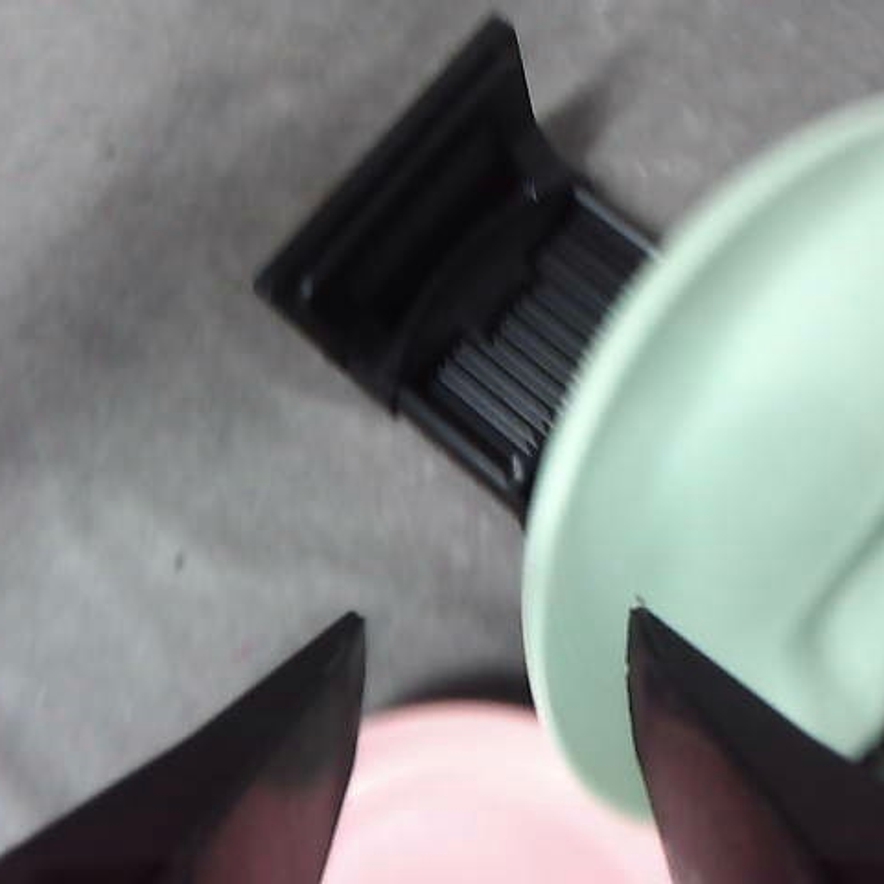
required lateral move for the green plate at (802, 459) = Right
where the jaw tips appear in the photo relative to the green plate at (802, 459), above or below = Below
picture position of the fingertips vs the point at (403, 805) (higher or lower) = Higher
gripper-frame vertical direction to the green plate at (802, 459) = Down
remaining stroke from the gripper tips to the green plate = 11.7 centimetres
